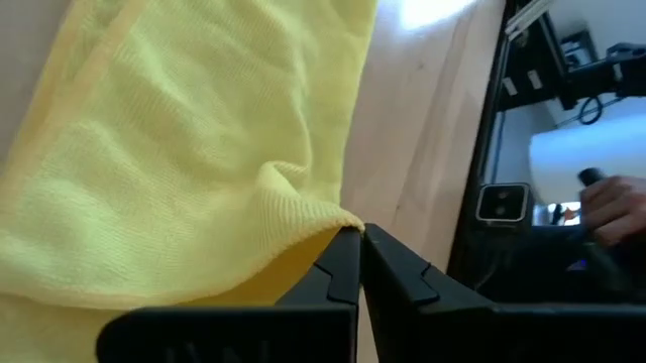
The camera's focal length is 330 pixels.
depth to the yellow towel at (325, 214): 10.5 centimeters.
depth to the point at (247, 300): 13.5 centimeters.
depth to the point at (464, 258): 31.5 centimeters.
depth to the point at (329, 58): 22.8 centimeters.
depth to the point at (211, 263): 14.0 centimeters.
